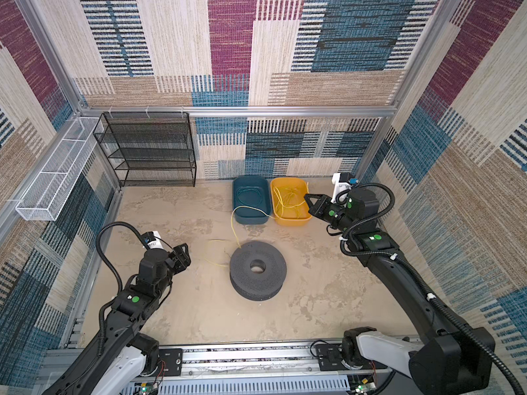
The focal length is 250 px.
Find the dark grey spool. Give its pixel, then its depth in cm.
(258, 269), 92.6 cm
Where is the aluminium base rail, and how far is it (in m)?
(269, 368), 0.733 m
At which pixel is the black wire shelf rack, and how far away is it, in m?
(141, 148), 1.122 m
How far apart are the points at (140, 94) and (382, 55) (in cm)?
86.0
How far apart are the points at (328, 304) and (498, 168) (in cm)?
58.9
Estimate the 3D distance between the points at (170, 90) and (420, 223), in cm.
101.5
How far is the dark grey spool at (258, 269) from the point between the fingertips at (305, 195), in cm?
33.1
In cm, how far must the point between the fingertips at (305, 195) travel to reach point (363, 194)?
20.7
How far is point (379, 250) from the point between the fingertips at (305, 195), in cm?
29.2
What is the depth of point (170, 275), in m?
0.673
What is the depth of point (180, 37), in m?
0.785
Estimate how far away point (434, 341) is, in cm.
39.9
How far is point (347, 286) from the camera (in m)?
0.895
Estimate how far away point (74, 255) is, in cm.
90.6
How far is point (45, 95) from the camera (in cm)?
79.7
